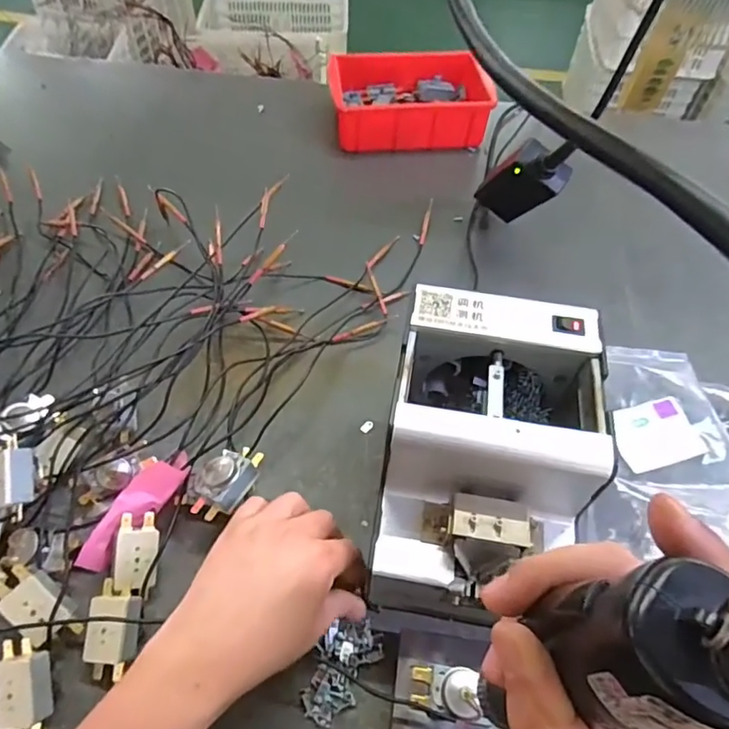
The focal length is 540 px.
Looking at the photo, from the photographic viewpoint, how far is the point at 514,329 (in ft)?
1.136

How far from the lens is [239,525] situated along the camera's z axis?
1.116ft

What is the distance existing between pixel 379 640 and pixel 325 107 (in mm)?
634

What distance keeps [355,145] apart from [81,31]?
1.722m

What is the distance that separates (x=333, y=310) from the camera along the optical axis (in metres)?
0.532

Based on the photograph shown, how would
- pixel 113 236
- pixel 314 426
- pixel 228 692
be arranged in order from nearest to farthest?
1. pixel 228 692
2. pixel 314 426
3. pixel 113 236

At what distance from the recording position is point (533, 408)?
394 mm

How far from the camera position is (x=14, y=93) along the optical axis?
29.37 inches

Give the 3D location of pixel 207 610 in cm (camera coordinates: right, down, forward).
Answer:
(-8.4, 13.2, 29.0)

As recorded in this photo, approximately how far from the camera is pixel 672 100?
1793mm

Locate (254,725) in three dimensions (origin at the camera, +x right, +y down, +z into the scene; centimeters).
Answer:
(-6.9, 22.8, 34.0)

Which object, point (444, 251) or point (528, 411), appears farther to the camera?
point (444, 251)

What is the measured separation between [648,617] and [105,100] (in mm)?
887

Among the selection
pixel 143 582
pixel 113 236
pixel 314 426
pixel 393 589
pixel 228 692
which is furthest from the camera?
pixel 113 236

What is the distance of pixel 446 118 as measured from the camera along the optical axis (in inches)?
26.13

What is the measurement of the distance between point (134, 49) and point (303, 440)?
1.969m

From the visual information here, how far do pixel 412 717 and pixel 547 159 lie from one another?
44.1cm

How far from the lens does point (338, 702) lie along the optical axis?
0.347m

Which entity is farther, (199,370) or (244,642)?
(199,370)

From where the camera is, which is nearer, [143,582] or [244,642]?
[244,642]

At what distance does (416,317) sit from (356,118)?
0.412 meters

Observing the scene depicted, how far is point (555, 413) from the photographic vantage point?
0.396 metres

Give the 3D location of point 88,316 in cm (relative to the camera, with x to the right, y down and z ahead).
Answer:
(-26.1, -4.6, 50.9)
